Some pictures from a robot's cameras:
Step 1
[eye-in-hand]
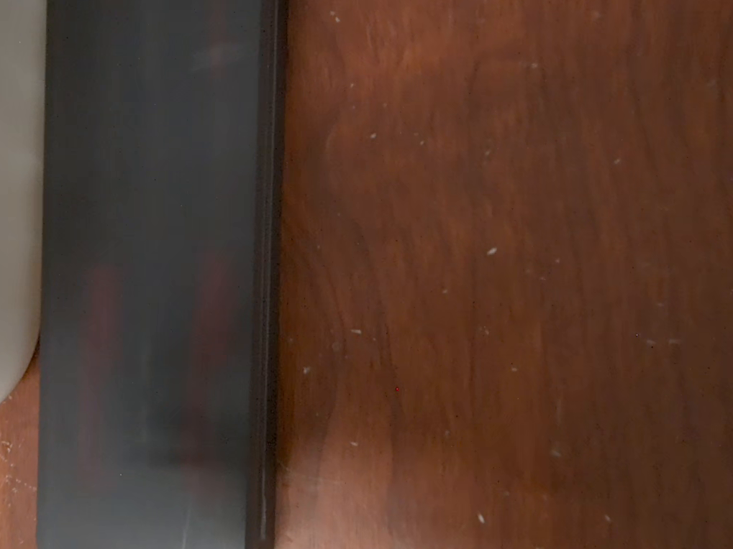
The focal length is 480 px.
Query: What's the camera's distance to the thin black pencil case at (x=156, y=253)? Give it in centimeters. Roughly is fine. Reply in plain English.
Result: The distance from the camera to the thin black pencil case at (x=156, y=253) is 12 centimetres.
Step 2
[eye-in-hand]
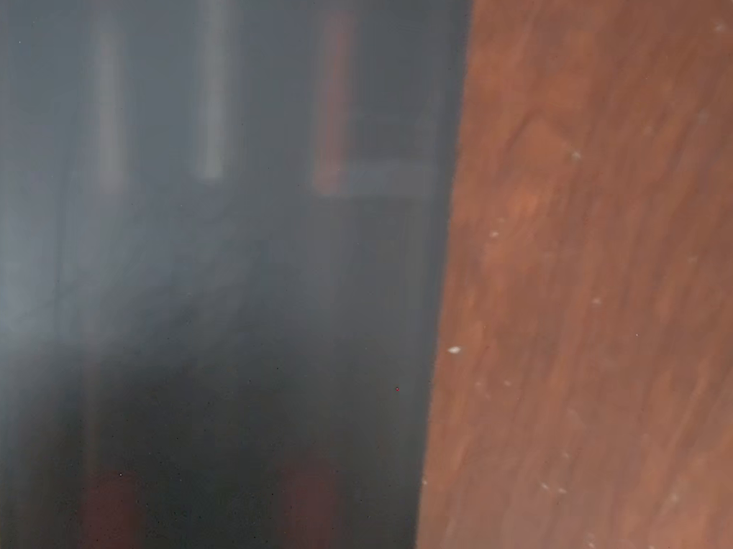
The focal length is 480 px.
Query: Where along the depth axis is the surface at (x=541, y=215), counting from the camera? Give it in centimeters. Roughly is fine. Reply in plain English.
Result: Relative to the camera, the surface at (x=541, y=215) sits at a depth of 11 centimetres.
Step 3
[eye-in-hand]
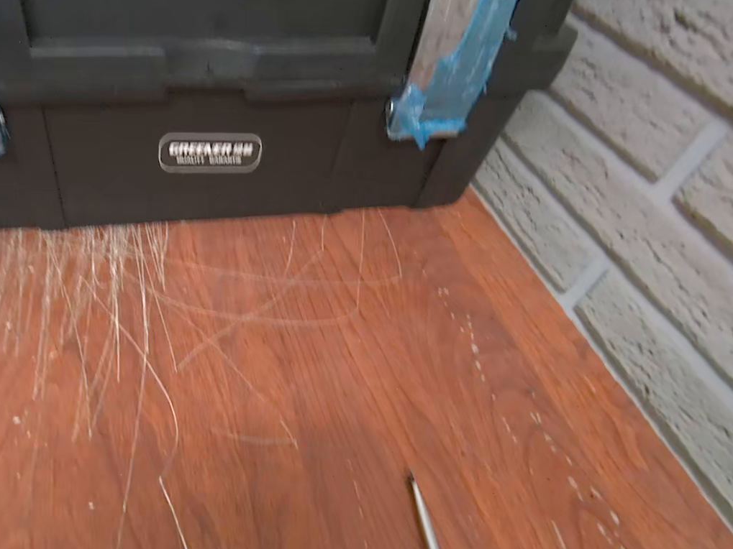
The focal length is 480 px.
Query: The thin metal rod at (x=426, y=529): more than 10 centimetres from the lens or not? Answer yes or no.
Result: yes
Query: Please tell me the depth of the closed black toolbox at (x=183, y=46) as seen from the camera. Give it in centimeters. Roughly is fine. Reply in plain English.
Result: The distance between the camera and the closed black toolbox at (x=183, y=46) comes out to 22 centimetres.
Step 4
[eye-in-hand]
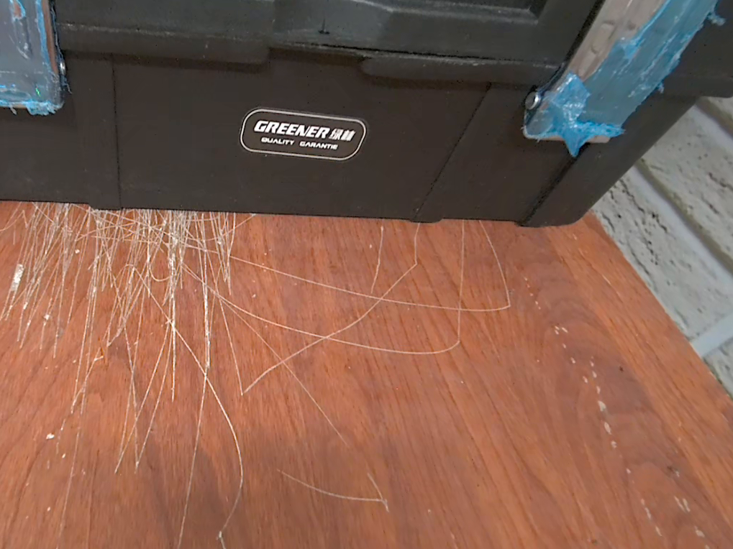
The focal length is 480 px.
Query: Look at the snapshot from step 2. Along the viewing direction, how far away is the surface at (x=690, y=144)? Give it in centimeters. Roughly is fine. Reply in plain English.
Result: The range from the camera to the surface at (x=690, y=144) is 12 centimetres.
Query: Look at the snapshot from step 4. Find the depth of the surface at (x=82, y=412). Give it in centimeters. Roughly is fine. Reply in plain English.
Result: Looking through the camera, the surface at (x=82, y=412) is about 16 centimetres away.
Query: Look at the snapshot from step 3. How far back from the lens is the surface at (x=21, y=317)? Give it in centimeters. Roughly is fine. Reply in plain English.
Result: From the lens, the surface at (x=21, y=317) is about 21 centimetres away.
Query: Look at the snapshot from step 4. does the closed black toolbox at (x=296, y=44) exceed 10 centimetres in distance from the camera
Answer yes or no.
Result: yes
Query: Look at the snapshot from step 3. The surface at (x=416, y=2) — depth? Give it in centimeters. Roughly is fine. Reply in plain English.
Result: Along the camera's viewing axis, the surface at (x=416, y=2) is 25 centimetres out.
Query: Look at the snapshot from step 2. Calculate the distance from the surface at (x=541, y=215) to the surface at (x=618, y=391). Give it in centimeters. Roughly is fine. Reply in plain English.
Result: Straight-line distance, the surface at (x=541, y=215) to the surface at (x=618, y=391): 4 centimetres.
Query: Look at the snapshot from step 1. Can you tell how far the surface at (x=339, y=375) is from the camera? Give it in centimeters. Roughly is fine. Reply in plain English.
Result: From where the picture was taken, the surface at (x=339, y=375) is about 14 centimetres away.
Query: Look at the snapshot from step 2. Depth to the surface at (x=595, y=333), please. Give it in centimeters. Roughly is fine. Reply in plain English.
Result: From where the picture was taken, the surface at (x=595, y=333) is about 12 centimetres away.
